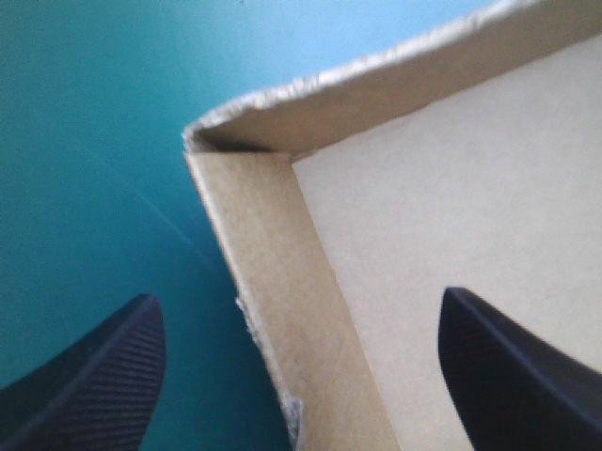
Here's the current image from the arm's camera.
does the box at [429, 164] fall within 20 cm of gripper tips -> yep
